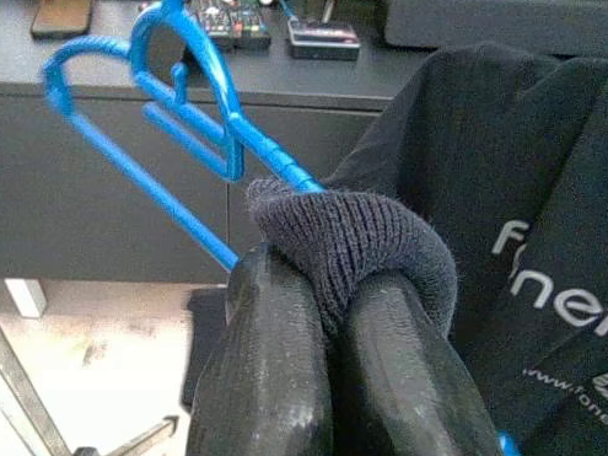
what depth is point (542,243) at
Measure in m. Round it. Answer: 0.31
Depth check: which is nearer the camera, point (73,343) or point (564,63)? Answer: point (564,63)
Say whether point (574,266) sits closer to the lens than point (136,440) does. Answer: Yep
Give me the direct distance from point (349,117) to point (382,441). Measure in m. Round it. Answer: 0.57
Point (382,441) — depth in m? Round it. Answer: 0.06
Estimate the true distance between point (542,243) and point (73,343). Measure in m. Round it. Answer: 0.89
